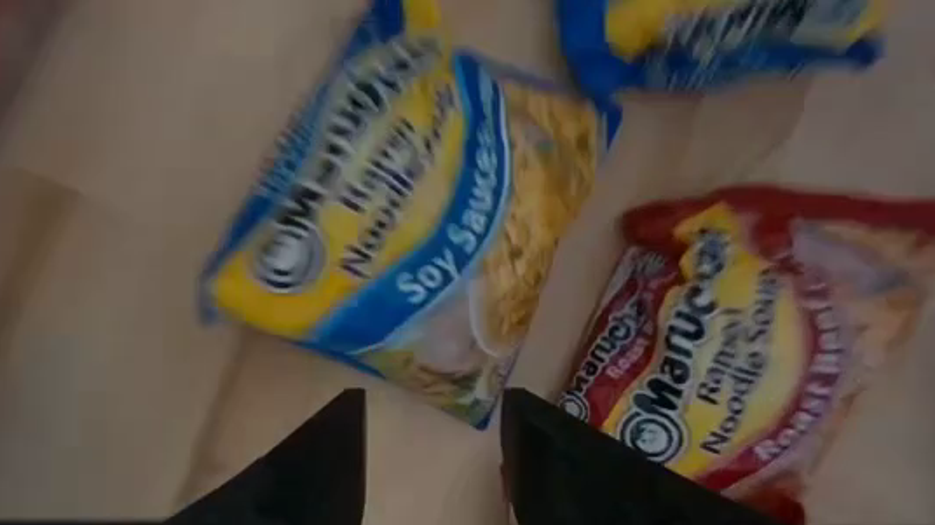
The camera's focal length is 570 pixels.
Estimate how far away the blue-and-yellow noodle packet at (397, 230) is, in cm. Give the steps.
Actual size ~ 10.7 cm
Edges: (340, 359), (475, 57)
Size in the image = sqrt((475 - 340)**2 + (359 - 57)**2) = 331 px
Depth = focal length * actual size / size in the image = 570 * 10.7 / 331 = 18.4 cm
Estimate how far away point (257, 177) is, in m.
0.202
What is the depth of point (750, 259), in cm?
19.9
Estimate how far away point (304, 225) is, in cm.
16.7
